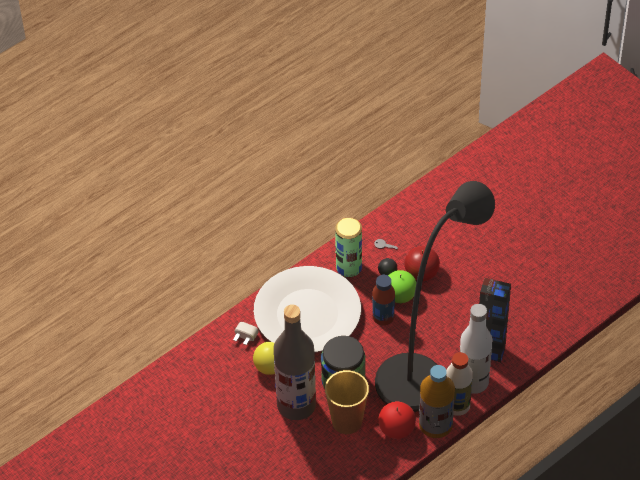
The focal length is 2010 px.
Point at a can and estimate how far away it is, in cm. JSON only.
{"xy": [348, 247], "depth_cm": 398.5}
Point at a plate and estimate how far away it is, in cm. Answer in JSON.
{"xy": [316, 301], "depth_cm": 402.5}
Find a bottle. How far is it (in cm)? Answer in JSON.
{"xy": [436, 403], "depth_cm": 373.0}
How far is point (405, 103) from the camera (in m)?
5.362
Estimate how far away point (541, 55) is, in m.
4.994
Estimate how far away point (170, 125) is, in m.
5.328
